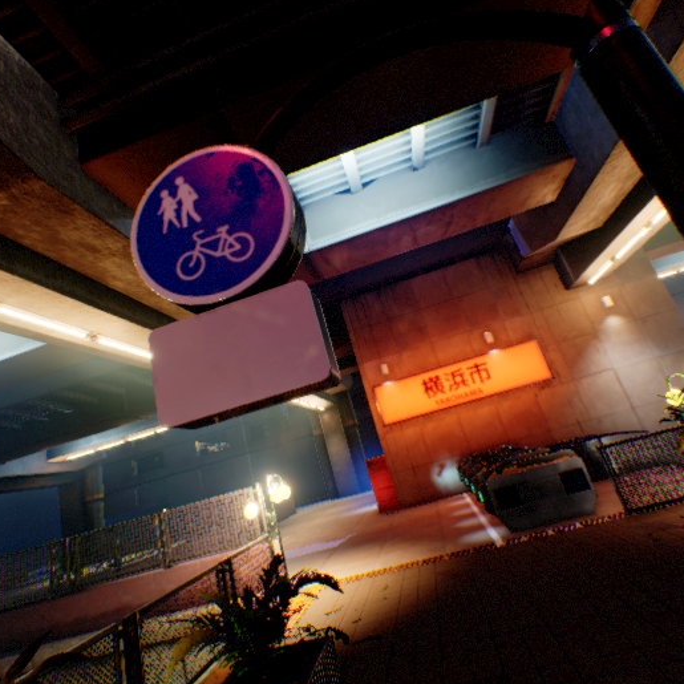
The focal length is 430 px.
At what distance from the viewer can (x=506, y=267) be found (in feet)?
59.5

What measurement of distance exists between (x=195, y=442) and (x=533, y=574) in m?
43.4

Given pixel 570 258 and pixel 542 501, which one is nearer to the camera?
pixel 542 501

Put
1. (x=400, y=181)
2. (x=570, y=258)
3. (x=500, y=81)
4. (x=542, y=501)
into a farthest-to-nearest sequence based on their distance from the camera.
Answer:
(x=570, y=258) → (x=400, y=181) → (x=542, y=501) → (x=500, y=81)

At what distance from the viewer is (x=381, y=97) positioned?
23.1 feet

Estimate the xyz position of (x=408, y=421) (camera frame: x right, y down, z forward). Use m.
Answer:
(2.64, 3.15, 17.56)

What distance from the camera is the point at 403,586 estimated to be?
7.50m

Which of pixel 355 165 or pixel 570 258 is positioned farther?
pixel 570 258

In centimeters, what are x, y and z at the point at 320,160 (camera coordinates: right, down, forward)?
(-43, -359, 810)

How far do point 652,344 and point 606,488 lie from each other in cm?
856

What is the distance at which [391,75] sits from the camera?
6644 mm

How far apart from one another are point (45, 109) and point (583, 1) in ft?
27.7

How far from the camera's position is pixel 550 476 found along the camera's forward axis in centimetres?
918

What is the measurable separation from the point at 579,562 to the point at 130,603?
9486 mm

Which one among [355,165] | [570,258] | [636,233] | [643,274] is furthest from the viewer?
[643,274]

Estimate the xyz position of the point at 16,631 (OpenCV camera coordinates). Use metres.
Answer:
(-7.88, 6.96, 10.42)

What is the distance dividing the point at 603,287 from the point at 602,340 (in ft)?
7.16

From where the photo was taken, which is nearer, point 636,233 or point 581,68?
point 581,68

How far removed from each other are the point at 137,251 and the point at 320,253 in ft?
35.0

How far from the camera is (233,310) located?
1.21 metres

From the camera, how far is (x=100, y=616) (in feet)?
33.2

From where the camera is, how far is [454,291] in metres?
18.3

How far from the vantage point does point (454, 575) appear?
7330mm
